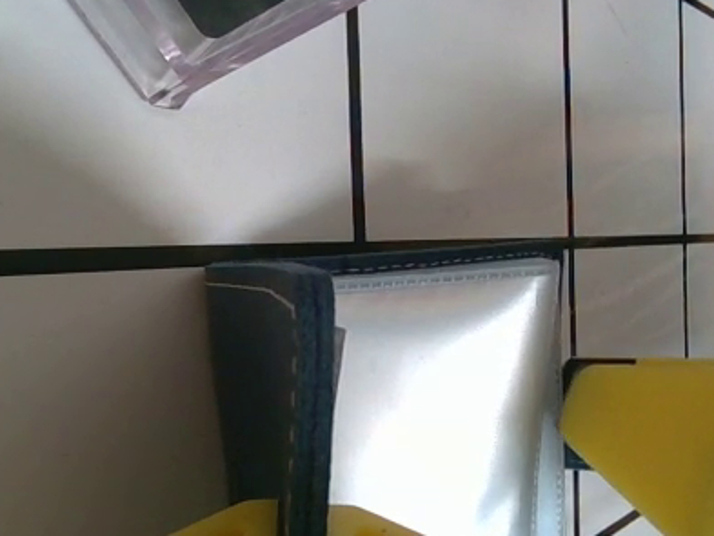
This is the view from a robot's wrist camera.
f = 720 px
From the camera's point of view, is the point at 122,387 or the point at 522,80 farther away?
The point at 522,80
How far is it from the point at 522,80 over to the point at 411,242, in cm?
About 7.1 centimeters
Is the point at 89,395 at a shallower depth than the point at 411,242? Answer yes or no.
Yes
